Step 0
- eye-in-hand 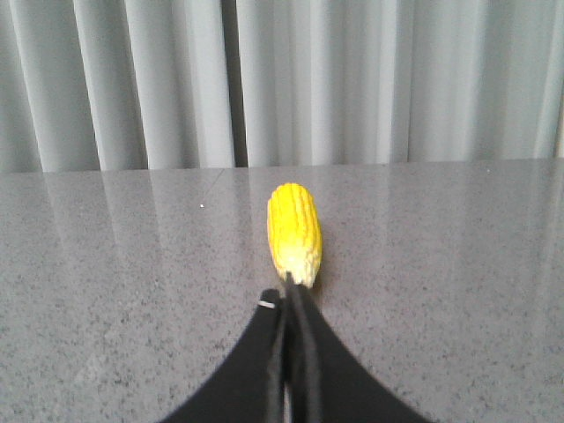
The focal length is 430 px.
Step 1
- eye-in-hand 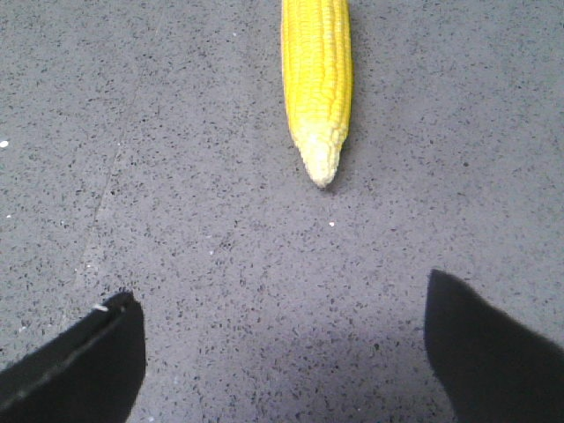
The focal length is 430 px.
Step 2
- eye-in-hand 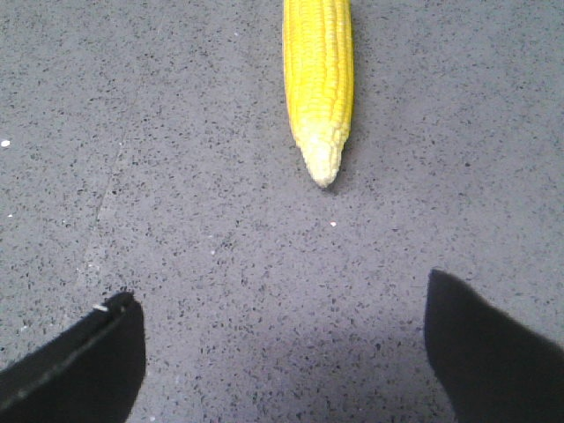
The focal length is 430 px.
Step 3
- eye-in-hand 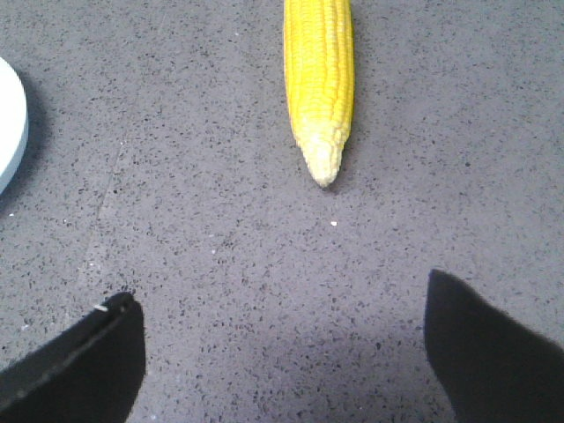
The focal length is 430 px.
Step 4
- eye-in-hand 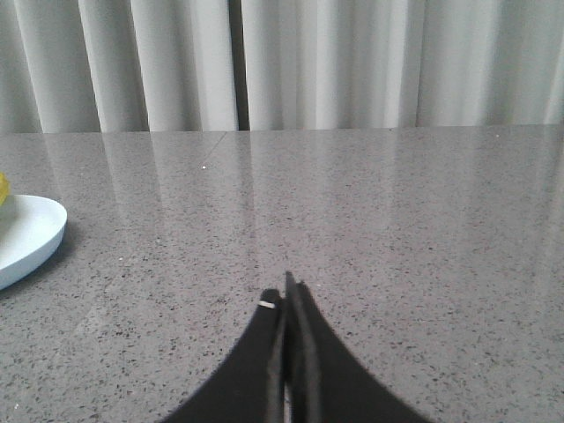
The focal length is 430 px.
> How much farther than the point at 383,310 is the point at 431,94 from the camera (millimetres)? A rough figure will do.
443 millimetres
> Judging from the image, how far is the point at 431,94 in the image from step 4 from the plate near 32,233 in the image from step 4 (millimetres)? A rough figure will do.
605 millimetres
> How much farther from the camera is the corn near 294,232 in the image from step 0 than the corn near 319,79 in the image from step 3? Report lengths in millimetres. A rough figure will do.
84 millimetres
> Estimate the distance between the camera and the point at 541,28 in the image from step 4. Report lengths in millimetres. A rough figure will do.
659 millimetres
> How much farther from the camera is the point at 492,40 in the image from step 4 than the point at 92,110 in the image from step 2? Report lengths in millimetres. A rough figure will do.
339 millimetres
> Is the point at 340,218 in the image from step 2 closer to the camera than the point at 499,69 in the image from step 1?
Yes
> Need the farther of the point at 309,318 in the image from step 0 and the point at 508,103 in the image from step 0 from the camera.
The point at 508,103 in the image from step 0
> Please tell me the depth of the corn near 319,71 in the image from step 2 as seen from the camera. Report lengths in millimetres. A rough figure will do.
278 millimetres
